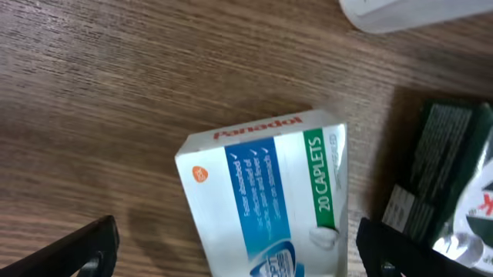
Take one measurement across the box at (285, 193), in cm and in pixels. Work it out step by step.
Actual size ~ 4.7 cm
Edge pixels: (186, 195), (346, 192)
Size in pixels = sqrt((346 - 186)**2 + (195 - 192)**2) = 160 px
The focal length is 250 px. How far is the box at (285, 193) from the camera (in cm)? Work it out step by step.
Distance = focal length * actual size / size in pixels = 250 * 4.7 / 160 = 7.3 cm
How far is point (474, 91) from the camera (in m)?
0.100
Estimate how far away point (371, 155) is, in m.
0.104
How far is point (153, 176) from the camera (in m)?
0.100
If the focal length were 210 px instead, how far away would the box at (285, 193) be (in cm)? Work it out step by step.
Distance = focal length * actual size / size in pixels = 210 * 4.7 / 160 = 6.2 cm
